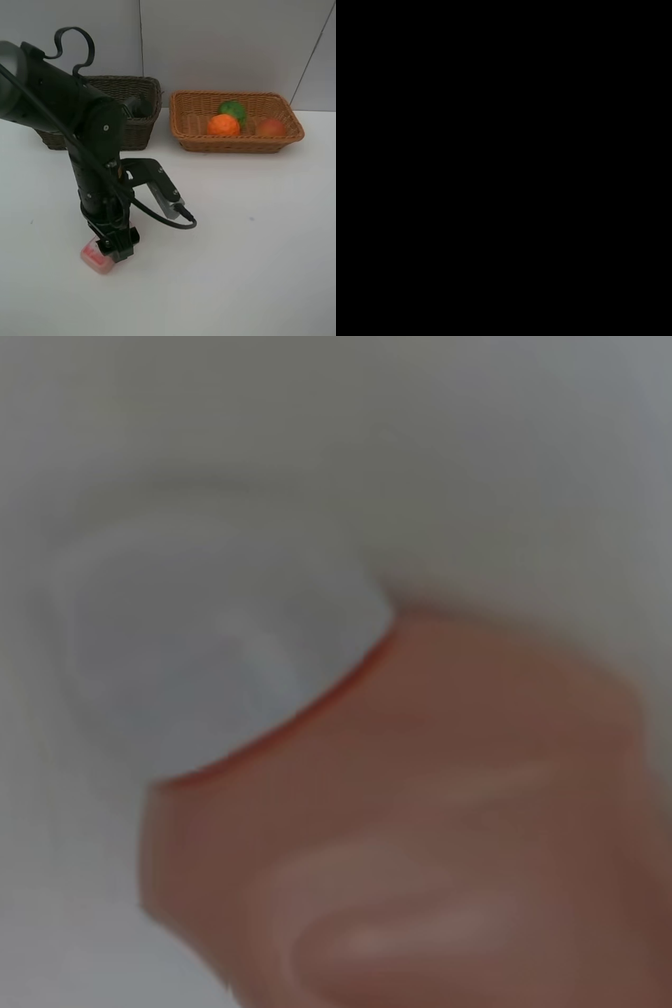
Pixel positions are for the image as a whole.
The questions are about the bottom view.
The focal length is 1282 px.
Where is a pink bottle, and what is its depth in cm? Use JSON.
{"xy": [520, 929], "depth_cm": 12.2}
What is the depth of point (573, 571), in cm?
13.3
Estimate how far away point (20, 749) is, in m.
0.14
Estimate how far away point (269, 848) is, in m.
0.12
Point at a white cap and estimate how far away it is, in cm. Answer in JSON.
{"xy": [214, 637], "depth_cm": 11.8}
